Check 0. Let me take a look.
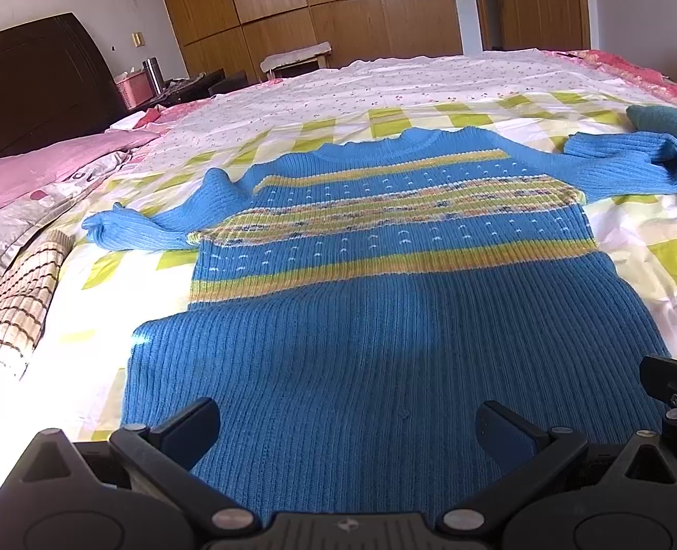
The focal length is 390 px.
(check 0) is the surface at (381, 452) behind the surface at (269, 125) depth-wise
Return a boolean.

false

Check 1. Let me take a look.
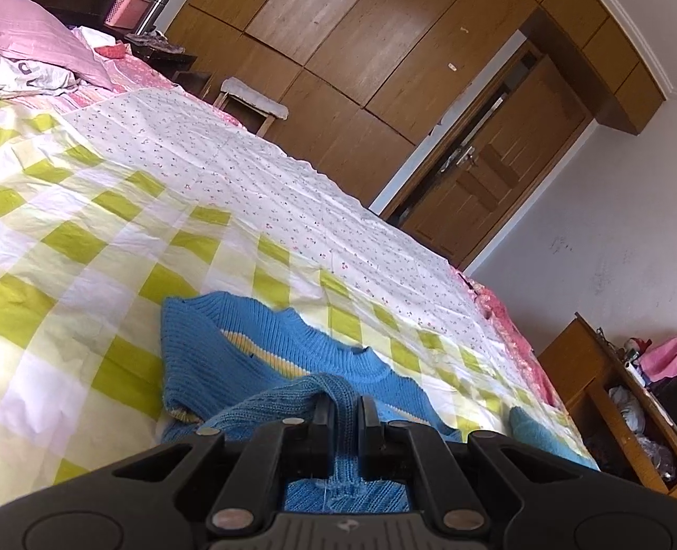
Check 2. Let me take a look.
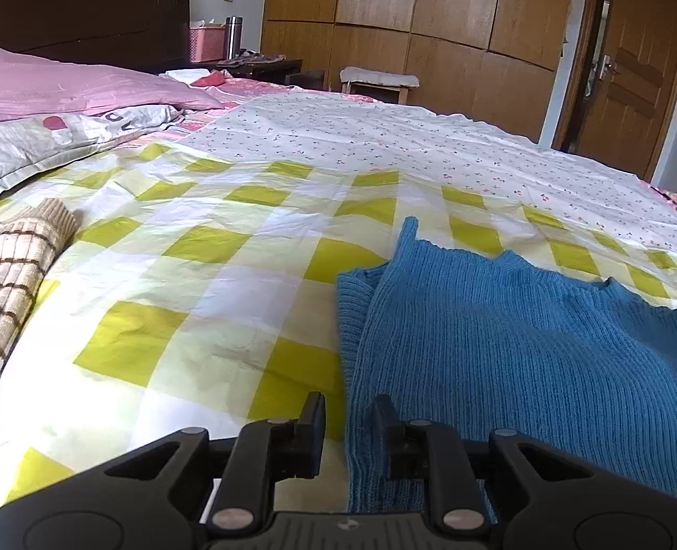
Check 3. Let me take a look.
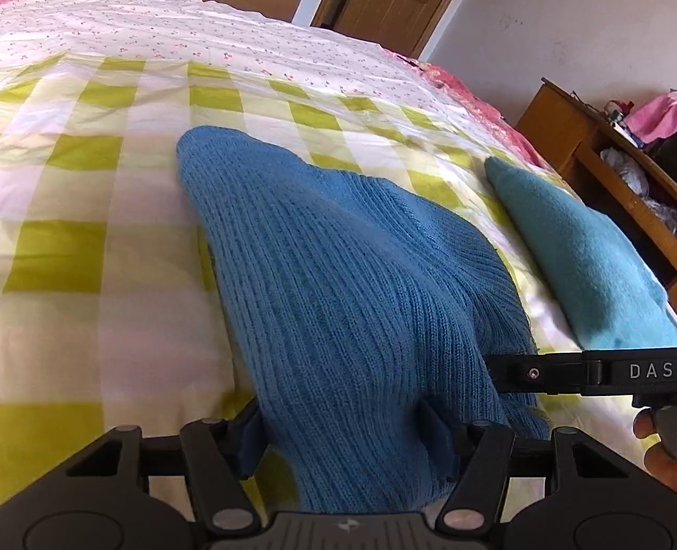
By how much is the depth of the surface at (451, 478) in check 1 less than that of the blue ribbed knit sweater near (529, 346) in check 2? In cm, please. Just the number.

13.7

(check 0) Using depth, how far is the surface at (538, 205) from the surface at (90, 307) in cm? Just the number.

43.1

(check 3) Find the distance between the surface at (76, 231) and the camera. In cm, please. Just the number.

18.7

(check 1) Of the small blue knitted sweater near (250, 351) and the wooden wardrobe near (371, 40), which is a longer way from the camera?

wooden wardrobe

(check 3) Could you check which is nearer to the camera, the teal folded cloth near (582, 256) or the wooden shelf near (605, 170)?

teal folded cloth

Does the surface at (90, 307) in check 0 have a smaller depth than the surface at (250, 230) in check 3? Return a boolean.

false

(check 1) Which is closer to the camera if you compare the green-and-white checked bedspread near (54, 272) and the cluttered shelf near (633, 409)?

green-and-white checked bedspread

